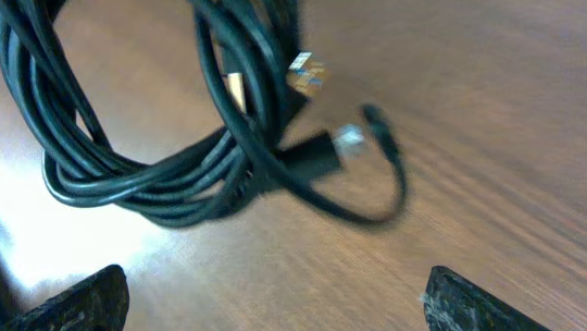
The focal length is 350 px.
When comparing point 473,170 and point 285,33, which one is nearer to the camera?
point 285,33

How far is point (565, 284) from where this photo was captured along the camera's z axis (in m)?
0.221

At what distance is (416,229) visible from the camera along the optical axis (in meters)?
0.256

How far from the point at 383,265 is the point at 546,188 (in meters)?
0.121

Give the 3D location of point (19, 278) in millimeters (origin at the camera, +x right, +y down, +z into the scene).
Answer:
(-270, 111, 333)

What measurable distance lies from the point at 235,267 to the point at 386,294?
0.380 ft

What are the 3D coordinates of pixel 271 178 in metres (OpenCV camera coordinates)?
(-0.008, 0.004, 0.122)

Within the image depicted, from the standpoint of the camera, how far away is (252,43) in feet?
0.352

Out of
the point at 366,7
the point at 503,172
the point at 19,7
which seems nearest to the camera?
the point at 19,7

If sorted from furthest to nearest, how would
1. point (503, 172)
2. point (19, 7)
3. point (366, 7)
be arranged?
point (366, 7) → point (503, 172) → point (19, 7)

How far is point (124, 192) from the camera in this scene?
13.0 centimetres

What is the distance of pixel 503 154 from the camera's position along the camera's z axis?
260 mm

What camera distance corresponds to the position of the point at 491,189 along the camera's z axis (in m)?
0.253

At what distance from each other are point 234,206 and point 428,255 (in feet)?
0.551

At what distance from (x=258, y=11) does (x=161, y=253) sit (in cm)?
25.4

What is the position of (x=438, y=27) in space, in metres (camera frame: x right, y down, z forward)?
(0.128, -0.121, 0.315)

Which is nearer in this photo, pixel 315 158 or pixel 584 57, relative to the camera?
pixel 315 158

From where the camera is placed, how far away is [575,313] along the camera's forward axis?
0.215 metres

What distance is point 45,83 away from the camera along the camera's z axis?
0.121m

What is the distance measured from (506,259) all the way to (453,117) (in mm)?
110

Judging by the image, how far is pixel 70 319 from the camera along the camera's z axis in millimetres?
69

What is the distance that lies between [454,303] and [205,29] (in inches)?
4.06

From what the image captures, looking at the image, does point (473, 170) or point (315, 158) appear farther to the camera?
point (473, 170)
